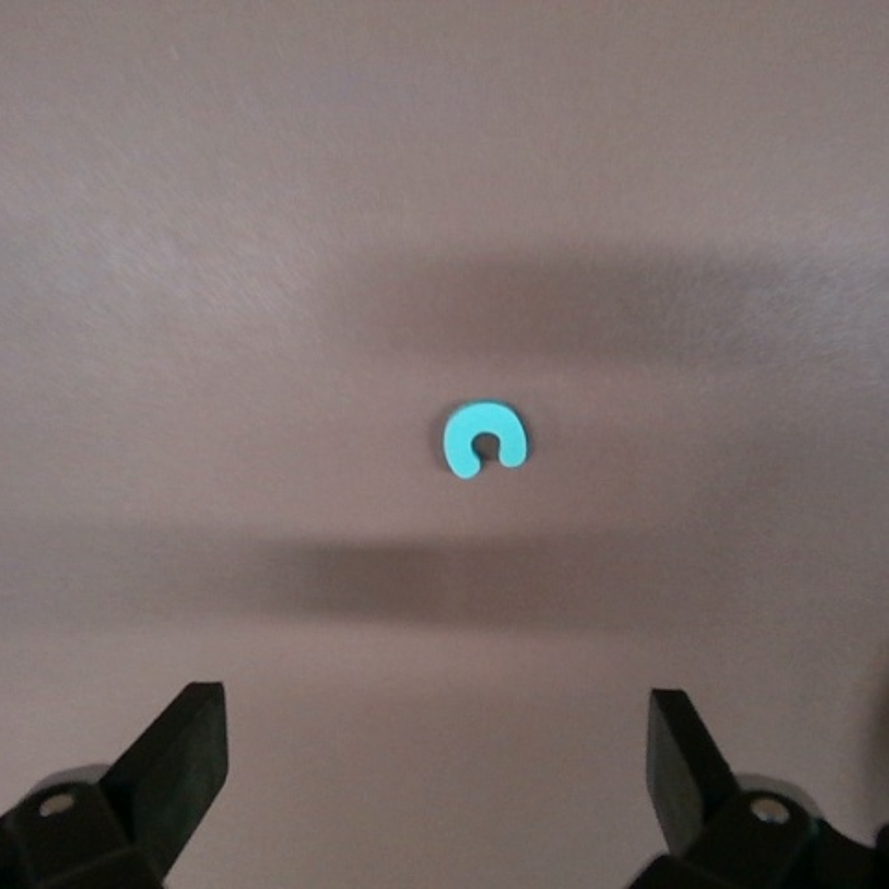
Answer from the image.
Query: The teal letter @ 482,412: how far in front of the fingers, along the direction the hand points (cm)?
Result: about 5.3 cm
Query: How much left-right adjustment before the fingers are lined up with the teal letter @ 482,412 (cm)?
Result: 1.0 cm right
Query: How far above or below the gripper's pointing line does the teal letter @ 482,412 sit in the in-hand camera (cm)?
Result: 7.0 cm up
